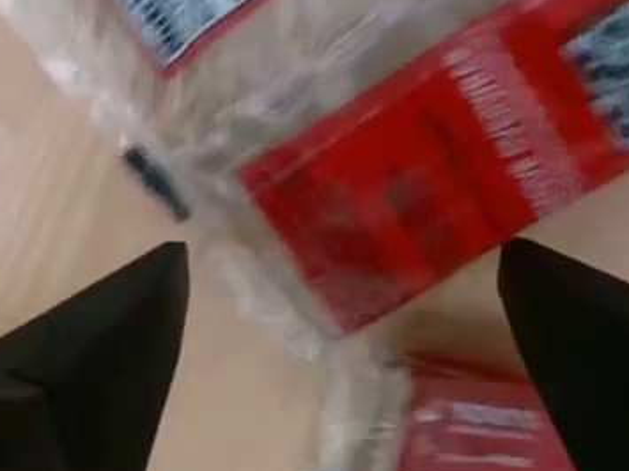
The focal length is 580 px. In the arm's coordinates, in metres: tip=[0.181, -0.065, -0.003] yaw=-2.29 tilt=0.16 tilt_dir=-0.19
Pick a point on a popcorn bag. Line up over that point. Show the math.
Popcorn bag: at (399, 36)
Spot straight below the gripper: (341, 263)
Error right in the image ≈ 0.010 m
Error up in the image ≈ 0.043 m
Image right, in the arm's axes = (cos(yaw), sin(yaw)) = (cos(-2.29), sin(-2.29)) = (-0.659, -0.752)
Image up, in the arm's axes = (-sin(yaw), cos(yaw)) = (0.752, -0.659)
Move = error right * image right + error up * image up = 0.010 * (-0.659, -0.752) + 0.043 * (0.752, -0.659) = (0.026, -0.036) m
Target = tip + move = (0.181, -0.065) + (0.026, -0.036) = (0.207, -0.101) m
Length of the move = sqrt(0.026^2 + (-0.036)^2) = 0.044 m
Lined up to begin with (within 0.02 m)? 0.044 >= 0.02, so no
